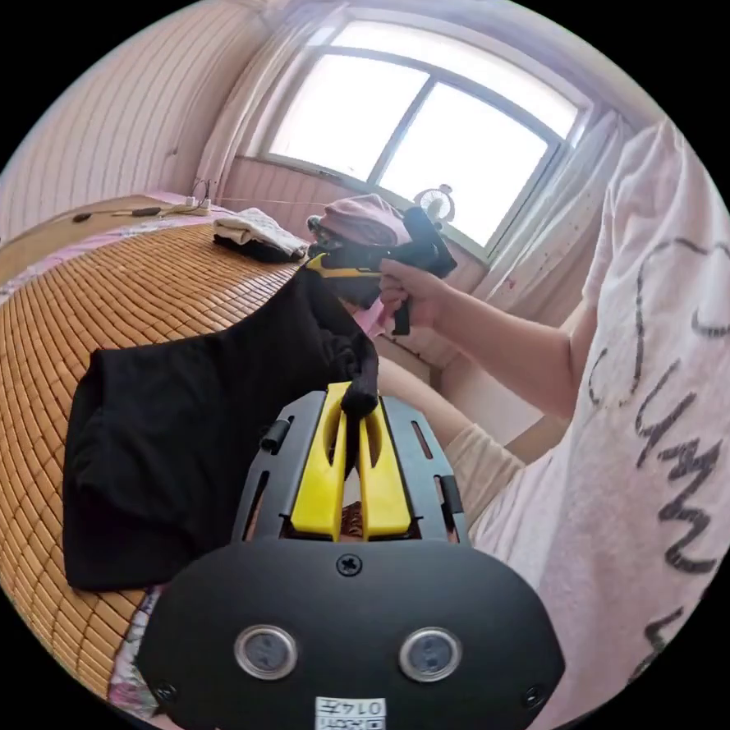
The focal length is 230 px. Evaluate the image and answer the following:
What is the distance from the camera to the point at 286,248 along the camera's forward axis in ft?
2.646

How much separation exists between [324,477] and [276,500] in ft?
0.058

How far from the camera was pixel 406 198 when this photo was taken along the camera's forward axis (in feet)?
4.737

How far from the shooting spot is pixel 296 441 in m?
0.082

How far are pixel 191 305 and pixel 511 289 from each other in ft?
5.305

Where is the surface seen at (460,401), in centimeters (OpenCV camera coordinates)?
(67.9, 25.4, 155.4)

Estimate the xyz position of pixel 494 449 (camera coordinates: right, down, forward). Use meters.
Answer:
(0.167, 0.105, 0.257)

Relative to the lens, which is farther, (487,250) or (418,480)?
(487,250)

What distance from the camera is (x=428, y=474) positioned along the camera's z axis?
0.239 feet

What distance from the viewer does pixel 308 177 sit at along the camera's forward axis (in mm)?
1432

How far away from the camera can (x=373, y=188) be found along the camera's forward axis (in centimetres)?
144.2

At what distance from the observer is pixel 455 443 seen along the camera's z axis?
0.275 m

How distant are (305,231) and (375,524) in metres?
1.993

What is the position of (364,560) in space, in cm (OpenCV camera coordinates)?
(0.0, 4.6, 4.3)

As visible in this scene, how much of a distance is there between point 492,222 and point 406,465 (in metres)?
1.875

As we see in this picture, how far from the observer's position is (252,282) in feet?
2.022

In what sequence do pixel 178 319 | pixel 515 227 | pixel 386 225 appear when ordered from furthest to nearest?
pixel 515 227
pixel 386 225
pixel 178 319

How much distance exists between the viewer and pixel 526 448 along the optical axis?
2.652 ft

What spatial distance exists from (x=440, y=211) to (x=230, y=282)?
1.462 meters

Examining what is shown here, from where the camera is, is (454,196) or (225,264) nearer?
(225,264)

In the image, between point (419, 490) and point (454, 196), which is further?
point (454, 196)

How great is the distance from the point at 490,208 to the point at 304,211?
4.520 feet

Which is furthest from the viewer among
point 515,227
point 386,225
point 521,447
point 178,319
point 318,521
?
point 515,227
